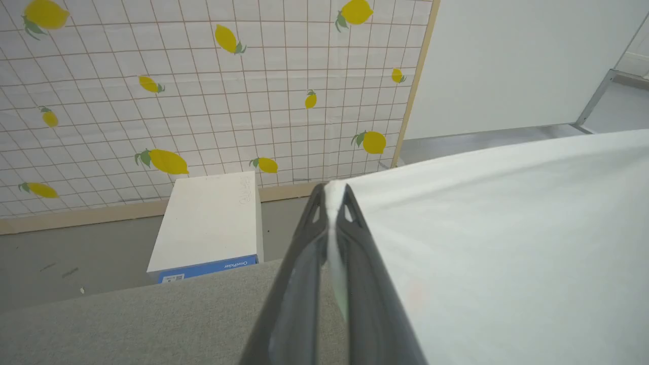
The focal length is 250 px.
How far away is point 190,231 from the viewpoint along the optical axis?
22.78 inches

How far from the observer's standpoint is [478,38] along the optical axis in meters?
0.825

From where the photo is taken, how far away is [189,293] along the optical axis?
0.866ft

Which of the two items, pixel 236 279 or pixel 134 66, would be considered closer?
pixel 236 279

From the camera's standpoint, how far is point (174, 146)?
642 mm

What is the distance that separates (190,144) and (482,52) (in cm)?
100.9

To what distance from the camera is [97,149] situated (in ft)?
1.963

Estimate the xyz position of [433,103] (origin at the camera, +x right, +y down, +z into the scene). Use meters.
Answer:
(0.424, -0.275, 0.954)

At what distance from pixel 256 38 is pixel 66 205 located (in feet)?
2.383

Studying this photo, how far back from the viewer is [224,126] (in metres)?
0.639

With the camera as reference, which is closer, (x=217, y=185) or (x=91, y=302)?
(x=91, y=302)

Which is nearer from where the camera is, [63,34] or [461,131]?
[63,34]

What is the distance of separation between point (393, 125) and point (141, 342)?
73.4cm

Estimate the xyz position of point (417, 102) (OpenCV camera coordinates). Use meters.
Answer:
(0.353, -0.271, 0.929)

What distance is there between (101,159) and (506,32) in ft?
4.299

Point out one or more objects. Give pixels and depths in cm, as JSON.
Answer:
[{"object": "grid-patterned wall", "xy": [203, 101], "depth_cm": 58.5}]

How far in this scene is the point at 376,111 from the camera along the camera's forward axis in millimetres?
719

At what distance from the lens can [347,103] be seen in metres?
0.679
